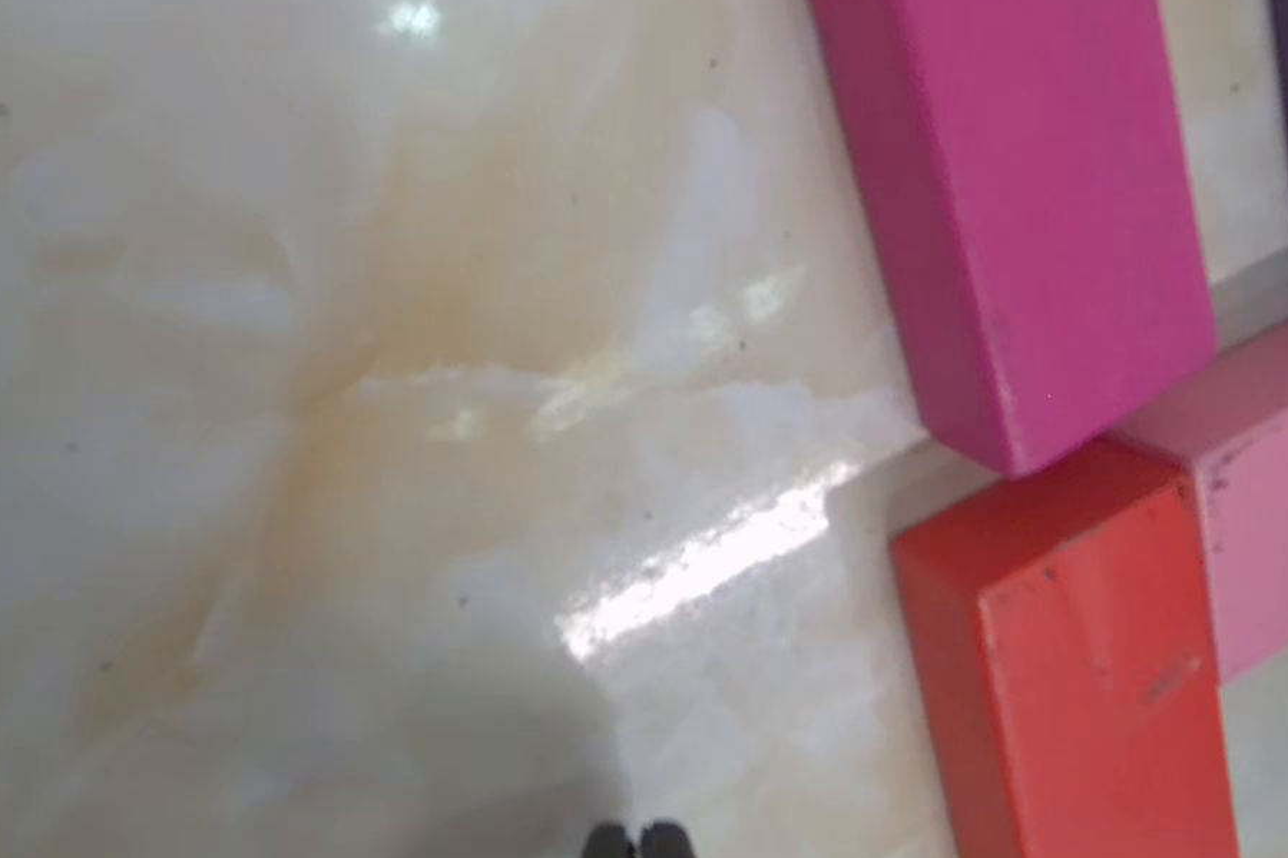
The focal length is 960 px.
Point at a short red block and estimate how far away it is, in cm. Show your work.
Location: (1050, 577)
Edges: (943, 778), (1220, 717)
Size in the image = sqrt((1220 - 943)^2 + (778 - 717)^2) = 284 px
Actual size ≈ 3.1 cm
Depth = focal length * actual size / size in the image = 960 * 3.1 / 284 = 10.5 cm
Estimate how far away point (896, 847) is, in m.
0.116
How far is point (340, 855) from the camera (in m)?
0.091
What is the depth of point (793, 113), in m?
0.095
